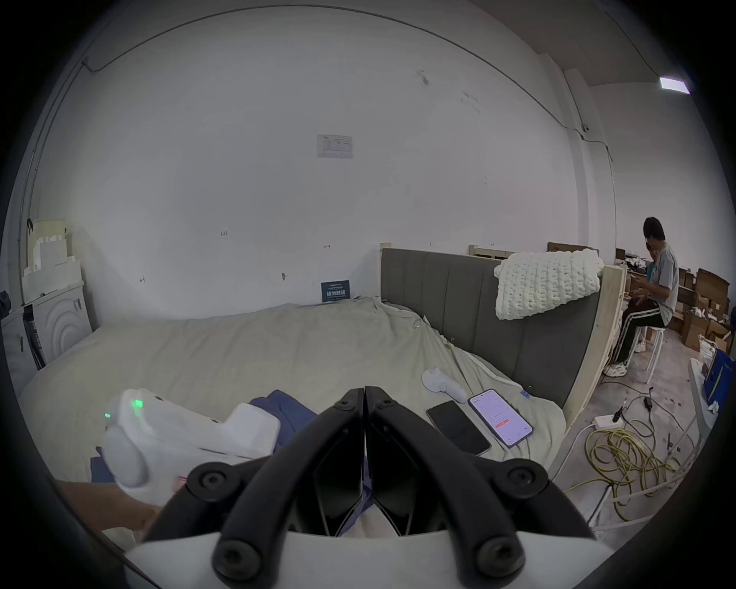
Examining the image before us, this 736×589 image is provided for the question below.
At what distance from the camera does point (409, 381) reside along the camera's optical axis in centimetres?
52.7

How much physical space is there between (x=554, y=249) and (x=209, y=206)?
343.5cm

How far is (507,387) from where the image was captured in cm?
42.8

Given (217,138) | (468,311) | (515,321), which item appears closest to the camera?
(515,321)

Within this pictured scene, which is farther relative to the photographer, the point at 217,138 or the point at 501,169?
the point at 501,169

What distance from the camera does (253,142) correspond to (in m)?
0.955

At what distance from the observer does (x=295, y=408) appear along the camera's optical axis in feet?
1.433

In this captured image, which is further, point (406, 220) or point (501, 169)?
point (501, 169)

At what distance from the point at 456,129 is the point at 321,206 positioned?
131.5cm

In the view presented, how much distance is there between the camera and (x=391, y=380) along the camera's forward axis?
53.6 cm

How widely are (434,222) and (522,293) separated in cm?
122.4

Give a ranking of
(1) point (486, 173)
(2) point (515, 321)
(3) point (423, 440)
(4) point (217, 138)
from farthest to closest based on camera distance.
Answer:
(1) point (486, 173) > (4) point (217, 138) > (2) point (515, 321) > (3) point (423, 440)

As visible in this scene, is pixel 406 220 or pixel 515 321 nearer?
pixel 515 321

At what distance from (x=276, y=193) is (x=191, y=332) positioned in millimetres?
869

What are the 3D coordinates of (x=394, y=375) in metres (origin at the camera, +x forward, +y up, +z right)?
(0.554, -0.215, 0.070)

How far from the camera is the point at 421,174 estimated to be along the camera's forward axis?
1356 millimetres

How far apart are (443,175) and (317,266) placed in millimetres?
1137

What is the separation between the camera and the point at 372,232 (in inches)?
52.67

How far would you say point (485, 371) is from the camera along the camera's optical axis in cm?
49.3

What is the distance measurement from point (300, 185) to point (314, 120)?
1.488ft

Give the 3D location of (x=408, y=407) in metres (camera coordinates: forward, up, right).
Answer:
(0.450, -0.255, 0.091)

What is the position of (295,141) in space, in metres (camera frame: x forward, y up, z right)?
(1.042, 0.916, -0.435)

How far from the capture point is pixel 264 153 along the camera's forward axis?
39.38 inches
